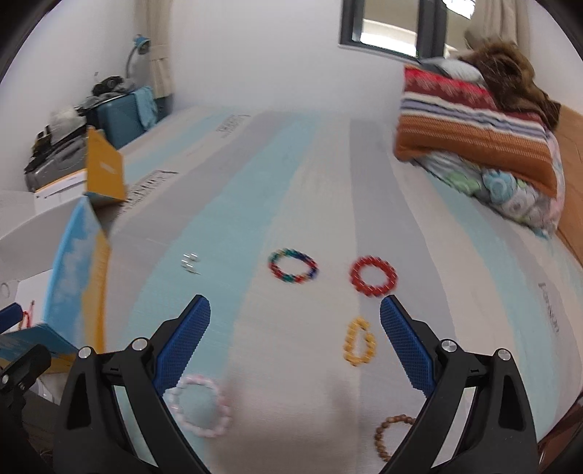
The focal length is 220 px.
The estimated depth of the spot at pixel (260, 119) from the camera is 92.8 cm.
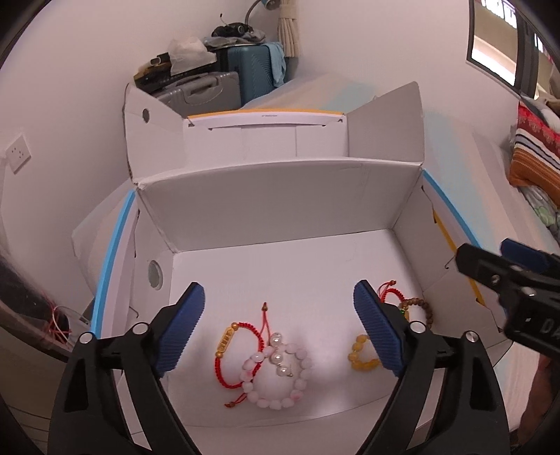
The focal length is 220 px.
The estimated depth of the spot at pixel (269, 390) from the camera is 16.8 cm.
